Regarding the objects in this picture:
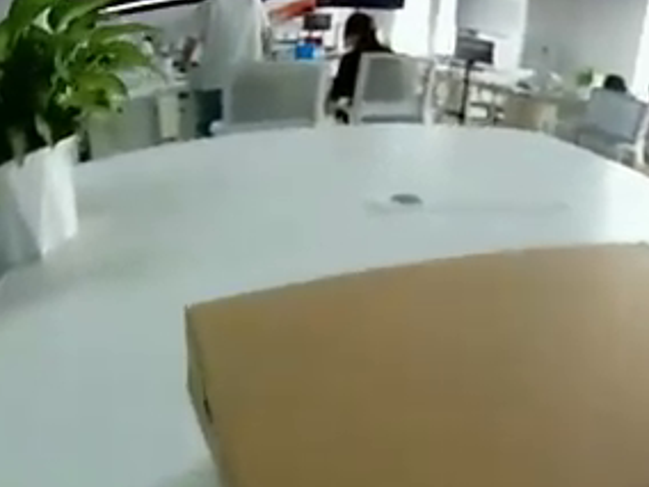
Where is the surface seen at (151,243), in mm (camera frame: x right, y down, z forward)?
(-190, -10, 517)

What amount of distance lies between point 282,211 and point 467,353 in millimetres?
449

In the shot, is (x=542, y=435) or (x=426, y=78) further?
(x=426, y=78)

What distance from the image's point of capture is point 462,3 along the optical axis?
3.25 metres

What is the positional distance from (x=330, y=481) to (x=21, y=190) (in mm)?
521

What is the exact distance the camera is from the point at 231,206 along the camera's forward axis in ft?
2.00

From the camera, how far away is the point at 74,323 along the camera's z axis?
37.6 cm

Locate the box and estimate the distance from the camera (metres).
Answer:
[497,412], 0.125 metres

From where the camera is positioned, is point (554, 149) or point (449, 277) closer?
point (449, 277)

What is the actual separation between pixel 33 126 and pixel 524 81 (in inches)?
154.07

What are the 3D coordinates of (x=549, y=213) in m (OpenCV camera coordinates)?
(0.295, -0.054, 0.603)

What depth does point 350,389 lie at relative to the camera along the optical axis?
13.8 cm

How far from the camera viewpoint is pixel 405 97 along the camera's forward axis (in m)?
2.63

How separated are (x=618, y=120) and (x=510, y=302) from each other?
3205 mm

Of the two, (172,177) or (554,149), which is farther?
(554,149)

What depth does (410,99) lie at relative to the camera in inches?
104.45

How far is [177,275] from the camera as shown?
1.443 feet

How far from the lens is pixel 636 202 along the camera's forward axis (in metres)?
0.72
